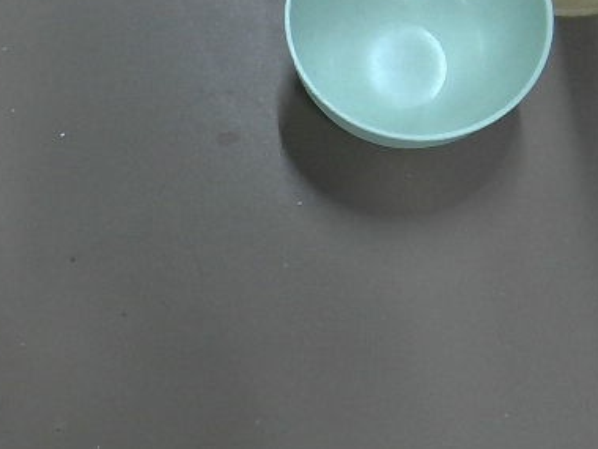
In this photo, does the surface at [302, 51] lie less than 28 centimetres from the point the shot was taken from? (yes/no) No.
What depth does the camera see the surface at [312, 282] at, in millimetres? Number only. 403
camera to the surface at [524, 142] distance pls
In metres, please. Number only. 0.43
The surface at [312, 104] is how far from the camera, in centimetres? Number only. 43
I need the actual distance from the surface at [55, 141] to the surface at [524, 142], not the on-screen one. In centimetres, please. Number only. 27
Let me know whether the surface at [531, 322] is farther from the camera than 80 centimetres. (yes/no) No.
